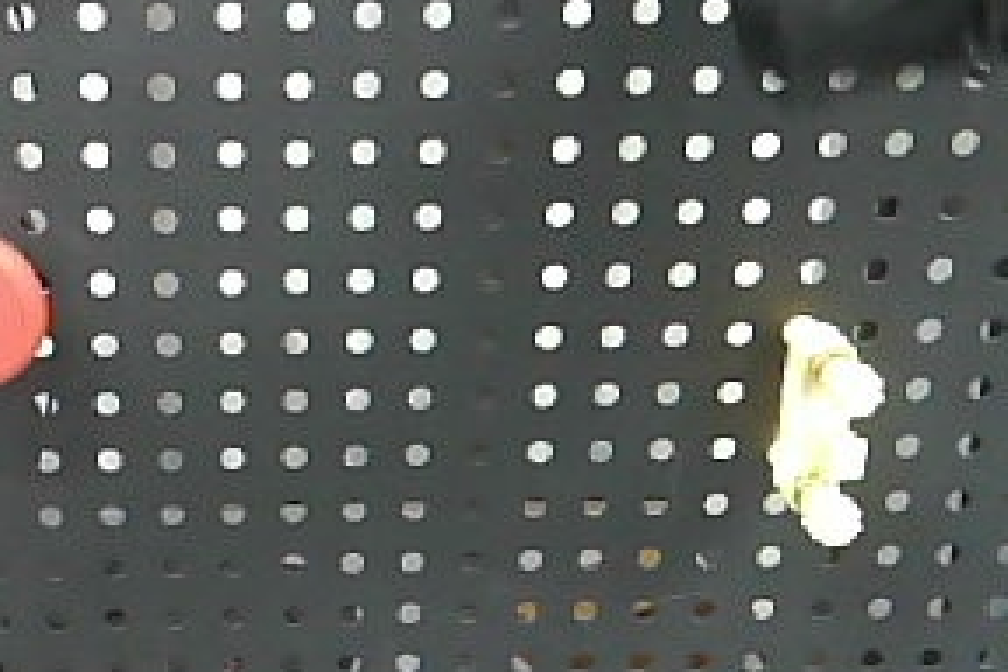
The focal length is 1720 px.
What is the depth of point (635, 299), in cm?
42.4
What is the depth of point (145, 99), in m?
0.400
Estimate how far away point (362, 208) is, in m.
0.413
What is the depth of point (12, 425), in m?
0.435
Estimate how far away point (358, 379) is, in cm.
43.2
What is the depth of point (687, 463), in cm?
44.4
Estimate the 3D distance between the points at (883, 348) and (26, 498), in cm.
22.1
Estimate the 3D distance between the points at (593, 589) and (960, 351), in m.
0.110
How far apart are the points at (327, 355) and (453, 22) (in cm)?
8.5
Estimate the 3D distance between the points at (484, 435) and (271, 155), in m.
0.090
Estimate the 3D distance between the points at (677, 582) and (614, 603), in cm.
1.8
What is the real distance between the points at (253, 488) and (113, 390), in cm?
4.5
